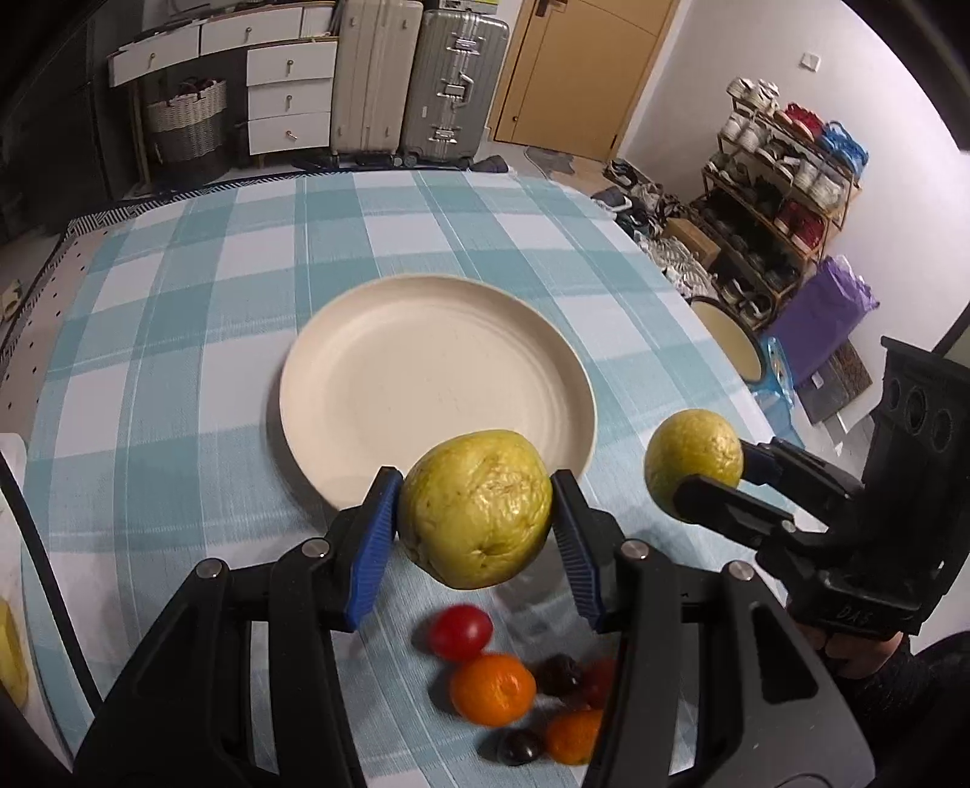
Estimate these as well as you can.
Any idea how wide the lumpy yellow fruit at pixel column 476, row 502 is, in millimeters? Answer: 44 millimeters or so.
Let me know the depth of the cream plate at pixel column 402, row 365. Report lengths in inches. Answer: 9.9 inches or so.
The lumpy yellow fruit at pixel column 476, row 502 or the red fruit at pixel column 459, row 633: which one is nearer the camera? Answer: The lumpy yellow fruit, it seems.
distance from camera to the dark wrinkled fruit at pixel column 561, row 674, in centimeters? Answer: 14.2 centimeters.
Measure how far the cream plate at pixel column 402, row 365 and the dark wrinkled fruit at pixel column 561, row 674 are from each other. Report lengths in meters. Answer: It's about 0.216 meters.
